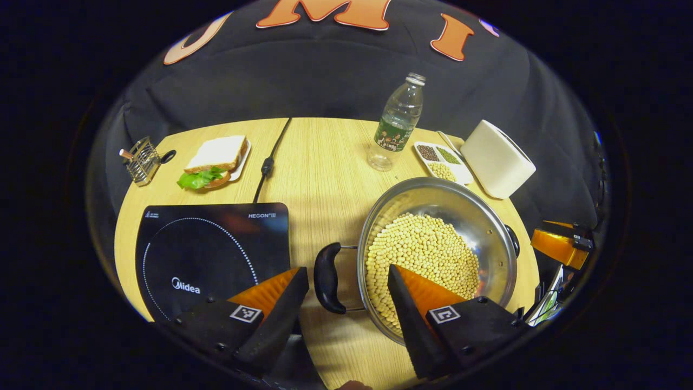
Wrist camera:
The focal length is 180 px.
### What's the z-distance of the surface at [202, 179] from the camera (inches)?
About 9 in from the camera.

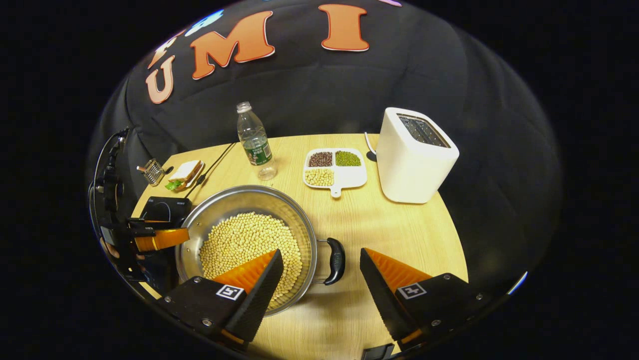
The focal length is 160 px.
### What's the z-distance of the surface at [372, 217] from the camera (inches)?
About 12 in from the camera.

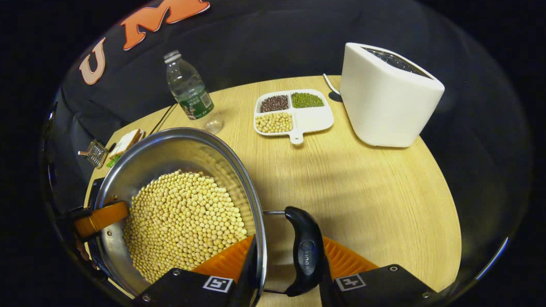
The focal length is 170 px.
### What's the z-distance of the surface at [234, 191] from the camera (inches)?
About 7 in from the camera.

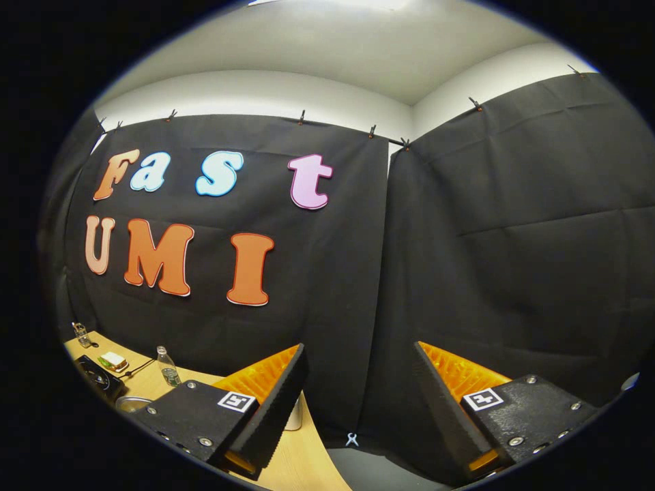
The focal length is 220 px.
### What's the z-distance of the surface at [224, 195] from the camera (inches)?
About 32 in from the camera.

